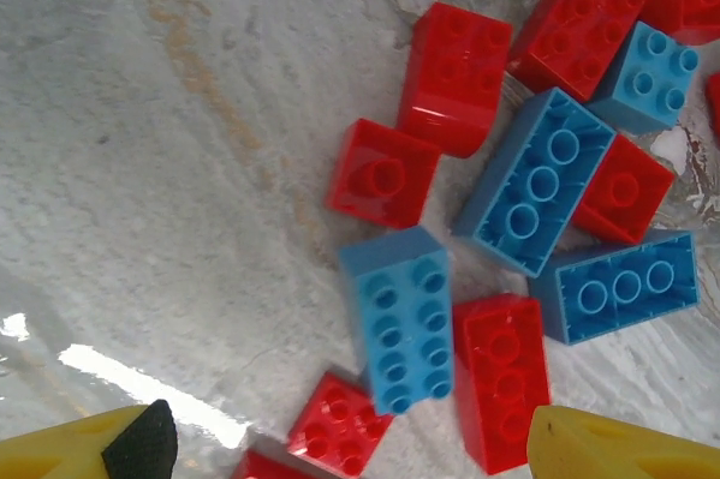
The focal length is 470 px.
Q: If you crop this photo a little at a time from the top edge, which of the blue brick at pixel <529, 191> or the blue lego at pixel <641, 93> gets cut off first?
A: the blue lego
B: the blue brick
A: A: the blue lego
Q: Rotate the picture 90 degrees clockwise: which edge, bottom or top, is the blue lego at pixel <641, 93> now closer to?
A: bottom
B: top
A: A: bottom
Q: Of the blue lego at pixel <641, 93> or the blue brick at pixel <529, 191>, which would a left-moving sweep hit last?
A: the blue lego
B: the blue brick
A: B: the blue brick
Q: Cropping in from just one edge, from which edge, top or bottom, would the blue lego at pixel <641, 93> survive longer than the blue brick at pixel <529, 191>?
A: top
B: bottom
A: B: bottom
